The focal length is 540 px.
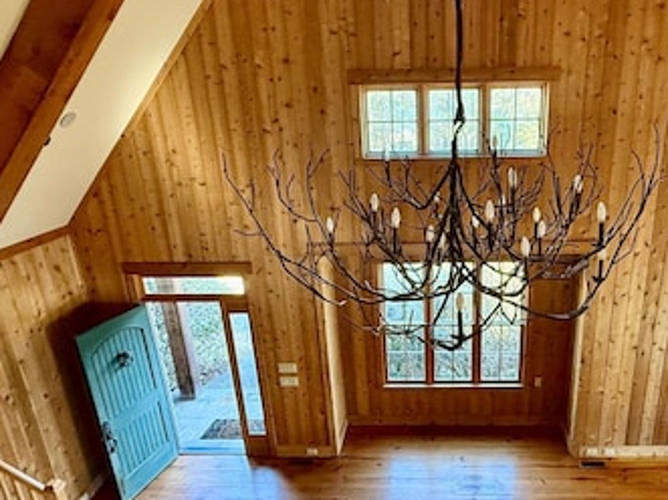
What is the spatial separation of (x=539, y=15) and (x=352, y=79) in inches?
64.6

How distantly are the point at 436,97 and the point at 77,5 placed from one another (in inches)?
107

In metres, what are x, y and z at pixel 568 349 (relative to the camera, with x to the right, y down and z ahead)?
(2.67, 1.13, 5.67)

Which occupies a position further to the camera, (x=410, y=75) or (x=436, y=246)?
(x=410, y=75)

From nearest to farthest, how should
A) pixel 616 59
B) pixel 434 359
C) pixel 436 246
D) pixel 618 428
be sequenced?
1. pixel 436 246
2. pixel 616 59
3. pixel 618 428
4. pixel 434 359

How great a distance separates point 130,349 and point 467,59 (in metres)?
4.25

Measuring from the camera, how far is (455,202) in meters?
2.09

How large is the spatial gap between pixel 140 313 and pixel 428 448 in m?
3.37

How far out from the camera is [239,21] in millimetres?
4803

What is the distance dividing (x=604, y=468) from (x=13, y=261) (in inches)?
231

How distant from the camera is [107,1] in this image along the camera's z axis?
123 inches

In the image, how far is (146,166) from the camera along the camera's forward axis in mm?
5438

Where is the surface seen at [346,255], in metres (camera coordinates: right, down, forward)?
(0.17, 0.06, 5.45)

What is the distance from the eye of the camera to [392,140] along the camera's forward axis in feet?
16.1

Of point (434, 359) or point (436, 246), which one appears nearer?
point (436, 246)

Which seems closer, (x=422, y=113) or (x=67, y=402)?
(x=422, y=113)

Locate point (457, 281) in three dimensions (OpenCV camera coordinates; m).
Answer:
(0.54, 0.13, 2.23)

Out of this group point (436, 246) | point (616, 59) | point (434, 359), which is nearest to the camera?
point (436, 246)

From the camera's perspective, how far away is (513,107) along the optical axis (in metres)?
4.58

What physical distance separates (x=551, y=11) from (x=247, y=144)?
2.85 m

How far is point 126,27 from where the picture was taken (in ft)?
13.4

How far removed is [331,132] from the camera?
16.2 feet

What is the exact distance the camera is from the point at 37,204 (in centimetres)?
503
